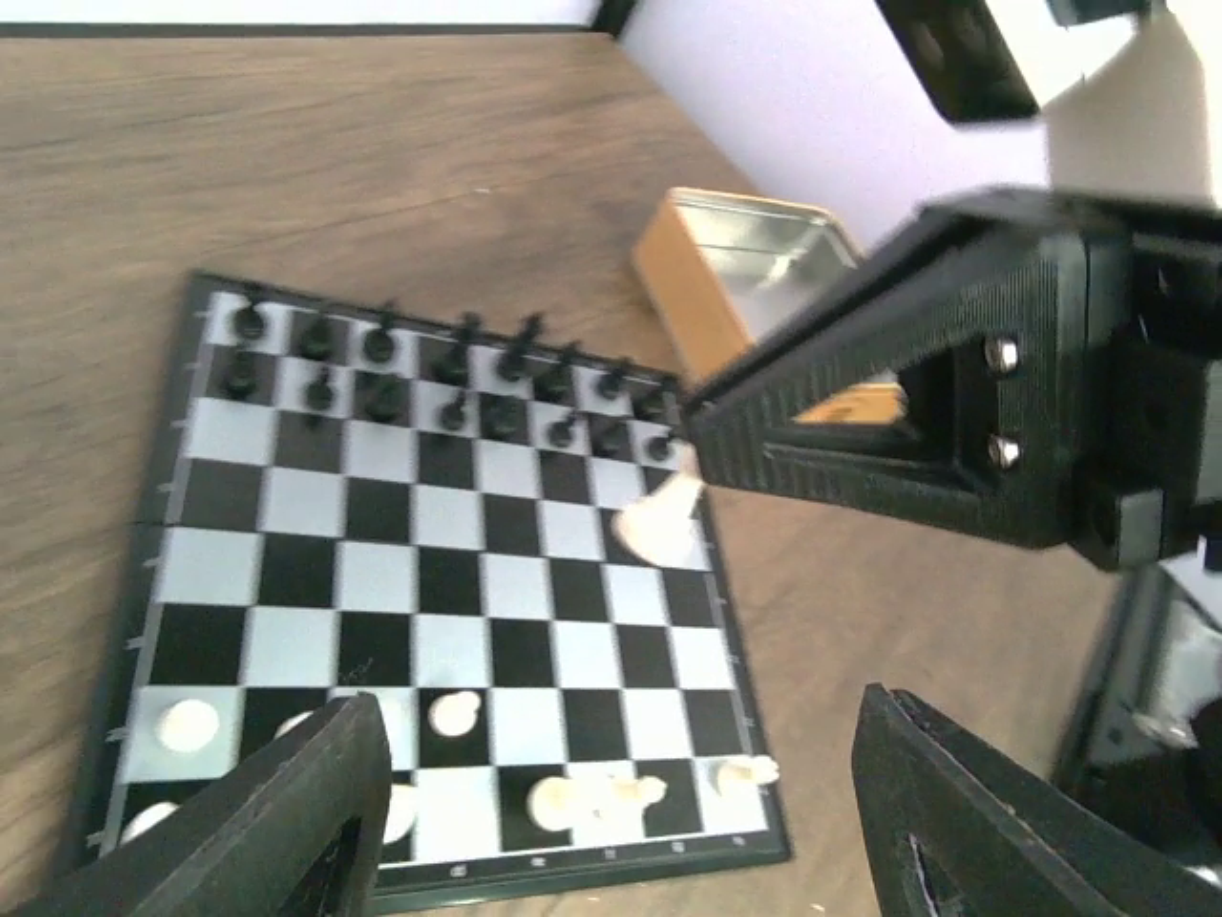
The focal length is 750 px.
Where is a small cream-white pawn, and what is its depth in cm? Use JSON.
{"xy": [739, 774], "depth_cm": 33.8}
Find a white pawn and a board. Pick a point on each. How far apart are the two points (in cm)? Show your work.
White pawn: at (455, 711), depth ≈ 29.7 cm
Board: at (329, 553), depth ≈ 31.4 cm
Offset across the image ≈ 8.3 cm
Depth offset = 31.4 − 29.7 = 1.7 cm
Straight-line distance = √(offset across the image² + depth offset²) = √(8.3² + 1.7²) = 8.5 cm
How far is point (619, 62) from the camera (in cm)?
73.5
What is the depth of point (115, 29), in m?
0.460
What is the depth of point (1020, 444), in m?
0.151
